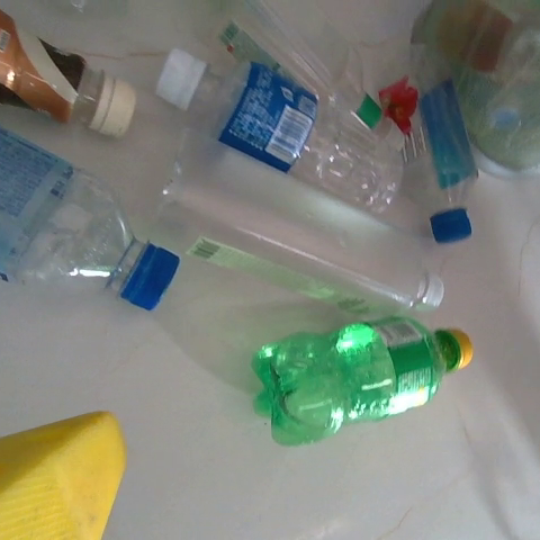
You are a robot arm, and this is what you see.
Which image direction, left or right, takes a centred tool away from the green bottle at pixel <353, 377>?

Left

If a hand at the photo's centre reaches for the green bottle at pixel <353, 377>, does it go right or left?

Right

